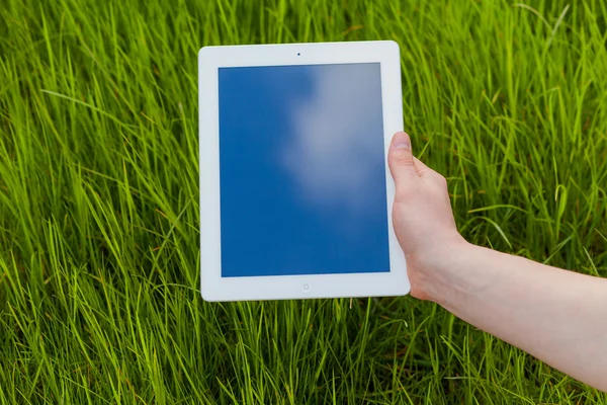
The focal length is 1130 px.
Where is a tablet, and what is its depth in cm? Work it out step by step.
Position in the image: (297, 171)
Edges: (295, 297), (299, 44)
Size in pixels = sqrt((299 - 295)^2 + (297 - 44)^2) = 253 px
Actual size: about 23.8 cm
Distance = focal length * actual size / size in pixels = 1130 * 23.8 / 253 = 106.3 cm
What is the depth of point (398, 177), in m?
1.050
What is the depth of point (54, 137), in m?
1.314
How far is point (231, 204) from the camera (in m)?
1.064
